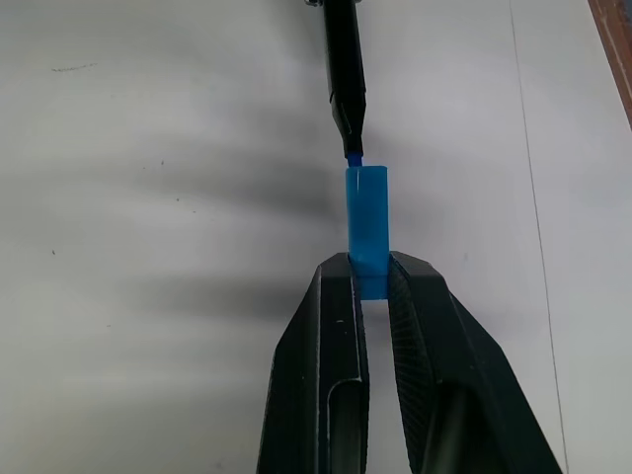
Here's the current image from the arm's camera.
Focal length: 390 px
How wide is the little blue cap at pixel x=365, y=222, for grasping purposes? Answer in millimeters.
10
